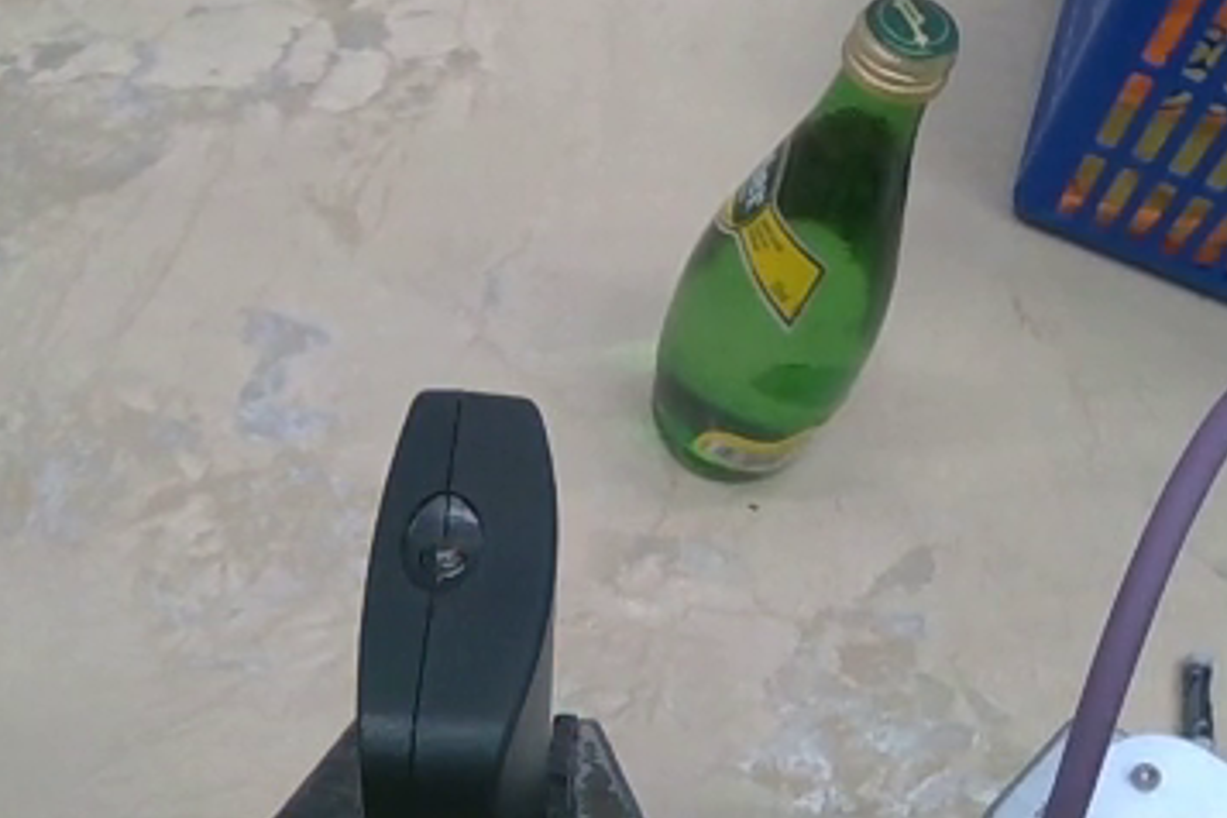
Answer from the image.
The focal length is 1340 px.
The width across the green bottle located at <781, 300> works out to 5.4 cm.
